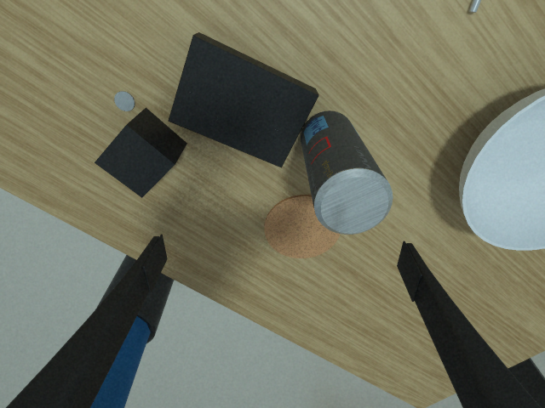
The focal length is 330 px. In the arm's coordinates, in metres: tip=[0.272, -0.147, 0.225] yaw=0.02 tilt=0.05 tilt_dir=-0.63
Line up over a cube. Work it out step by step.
Cube: at (142, 153)
Spot straight below the gripper: (276, 118)
Gap right in the image ≈ -0.118 m
Gap up in the image ≈ -0.025 m
Image right, in the arm's axes = (cos(yaw), sin(yaw)) = (cos(0.02), sin(0.02)) = (1.000, 0.020)
Image up, in the arm's axes = (-sin(yaw), cos(yaw)) = (-0.020, 1.000)
Move = gap right × image right + gap up × image up = -0.118 × (1.000, 0.020) + (-0.025) × (-0.020, 1.000) = (-0.117, -0.027) m
Goal = tip + move = (0.272, -0.147) + (-0.117, -0.027) = (0.155, -0.174) m
Distance to move = √((-0.117)² + (-0.027)²) = 0.120 m
Lined up already (within 0.02 m)? 0.120 ≥ 0.02, so no
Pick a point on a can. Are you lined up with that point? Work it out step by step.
Can: at (343, 176)
Spot straight below the gripper: (276, 118)
Gap right in the image ≈ 0.042 m
Gap up in the image ≈ -0.004 m
Image right, in the arm's axes = (cos(yaw), sin(yaw)) = (cos(0.02), sin(0.02)) = (1.000, 0.020)
Image up, in the arm's axes = (-sin(yaw), cos(yaw)) = (-0.020, 1.000)
Move = gap right × image right + gap up × image up = 0.042 × (1.000, 0.020) + (-0.004) × (-0.020, 1.000) = (0.042, -0.003) m
Goal = tip + move = (0.272, -0.147) + (0.042, -0.003) = (0.314, -0.150) m
Distance to move = √(0.042² + (-0.003)²) = 0.042 m
Lined up (within 0.02 m)? 0.042 ≥ 0.02, so no
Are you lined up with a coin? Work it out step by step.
Coin: at (124, 101)
Spot straight below the gripper: (276, 118)
Gap right in the image ≈ -0.144 m
Gap up in the image ≈ 0.008 m
Image right, in the arm's axes = (cos(yaw), sin(yaw)) = (cos(0.02), sin(0.02)) = (1.000, 0.020)
Image up, in the arm's axes = (-sin(yaw), cos(yaw)) = (-0.020, 1.000)
Move = gap right × image right + gap up × image up = -0.144 × (1.000, 0.020) + 0.008 × (-0.020, 1.000) = (-0.144, 0.005) m
Goal = tip + move = (0.272, -0.147) + (-0.144, 0.005) = (0.128, -0.142) m
Distance to move = √((-0.144)² + 0.005²) = 0.144 m
Lined up (within 0.02 m)? 0.144 ≥ 0.02, so no
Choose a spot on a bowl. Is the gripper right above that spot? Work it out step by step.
Bowl: at (508, 178)
Spot straight below the gripper: (276, 118)
Gap right in the image ≈ 0.253 m
Gap up in the image ≈ -0.073 m
Image right, in the arm's axes = (cos(yaw), sin(yaw)) = (cos(0.02), sin(0.02)) = (1.000, 0.020)
Image up, in the arm's axes = (-sin(yaw), cos(yaw)) = (-0.020, 1.000)
Move = gap right × image right + gap up × image up = 0.253 × (1.000, 0.020) + (-0.073) × (-0.020, 1.000) = (0.254, -0.068) m
Goal = tip + move = (0.272, -0.147) + (0.254, -0.068) = (0.526, -0.215) m
Distance to move = √(0.254² + (-0.068)²) = 0.263 m
Lined up (within 0.02 m)? 0.263 ≥ 0.02, so no
